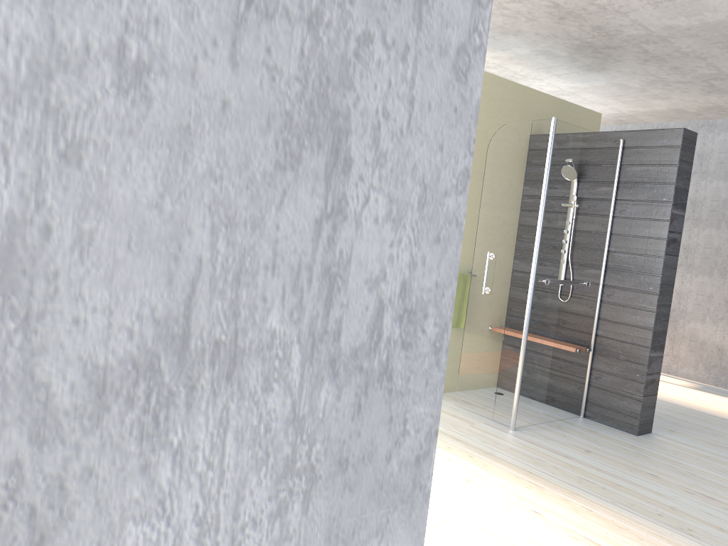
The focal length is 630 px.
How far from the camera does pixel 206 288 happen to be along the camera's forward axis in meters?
0.22

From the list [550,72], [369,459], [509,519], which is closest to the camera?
[369,459]

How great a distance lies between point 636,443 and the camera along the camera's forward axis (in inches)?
167

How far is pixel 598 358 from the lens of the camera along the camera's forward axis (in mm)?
4671

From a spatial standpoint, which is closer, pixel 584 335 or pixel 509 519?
pixel 509 519

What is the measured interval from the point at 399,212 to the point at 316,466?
109 mm

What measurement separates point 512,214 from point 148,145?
13.9 feet

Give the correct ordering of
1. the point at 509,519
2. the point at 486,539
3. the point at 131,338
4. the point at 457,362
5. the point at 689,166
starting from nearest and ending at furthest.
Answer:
the point at 131,338 < the point at 486,539 < the point at 509,519 < the point at 689,166 < the point at 457,362

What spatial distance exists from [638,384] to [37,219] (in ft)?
15.7

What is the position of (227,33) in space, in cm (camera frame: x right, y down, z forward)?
(-4, -8, 21)

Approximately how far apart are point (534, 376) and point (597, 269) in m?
0.95

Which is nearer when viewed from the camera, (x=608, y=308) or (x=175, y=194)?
(x=175, y=194)

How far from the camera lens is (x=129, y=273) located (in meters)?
0.20

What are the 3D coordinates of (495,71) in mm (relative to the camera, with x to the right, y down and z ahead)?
(1199, -1833, 5733)

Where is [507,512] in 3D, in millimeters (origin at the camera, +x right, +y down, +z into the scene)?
(669, 1117, 2944)

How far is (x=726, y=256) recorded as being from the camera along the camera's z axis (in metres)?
6.49

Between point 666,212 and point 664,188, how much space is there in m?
0.17

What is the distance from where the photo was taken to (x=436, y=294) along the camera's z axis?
284mm

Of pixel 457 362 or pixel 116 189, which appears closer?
pixel 116 189

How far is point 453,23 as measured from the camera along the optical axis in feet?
0.88

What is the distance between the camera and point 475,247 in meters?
4.52

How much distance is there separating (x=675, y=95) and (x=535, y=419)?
138 inches

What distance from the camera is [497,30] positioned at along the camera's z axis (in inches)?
181
